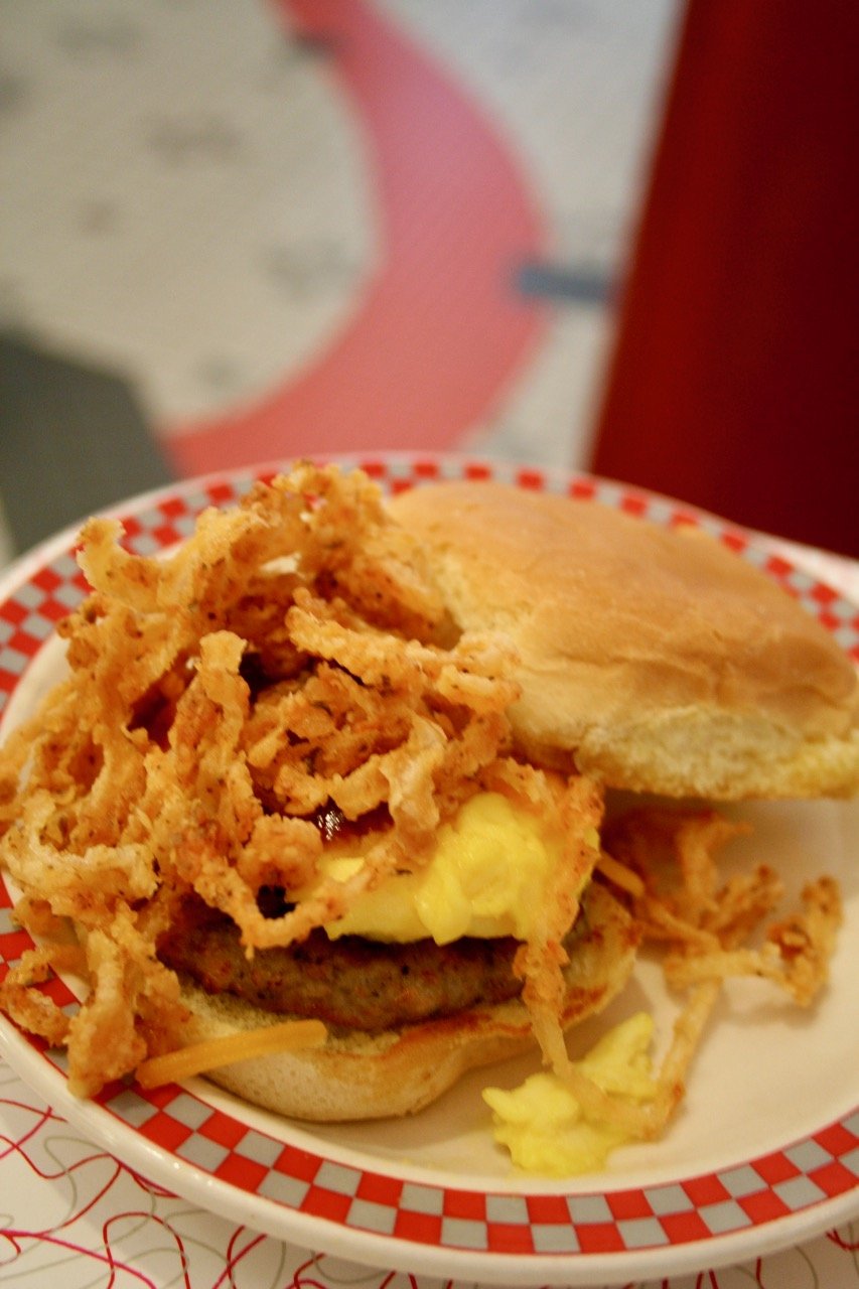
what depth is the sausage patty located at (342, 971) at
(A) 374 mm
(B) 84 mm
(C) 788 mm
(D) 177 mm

A

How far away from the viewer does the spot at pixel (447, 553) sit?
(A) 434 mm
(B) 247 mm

A

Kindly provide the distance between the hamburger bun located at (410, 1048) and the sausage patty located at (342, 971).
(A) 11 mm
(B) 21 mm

B

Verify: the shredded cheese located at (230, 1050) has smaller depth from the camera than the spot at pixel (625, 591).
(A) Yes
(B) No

A

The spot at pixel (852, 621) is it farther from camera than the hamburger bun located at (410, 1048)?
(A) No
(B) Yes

B

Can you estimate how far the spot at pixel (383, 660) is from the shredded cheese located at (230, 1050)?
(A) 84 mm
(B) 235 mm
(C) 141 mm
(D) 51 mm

A

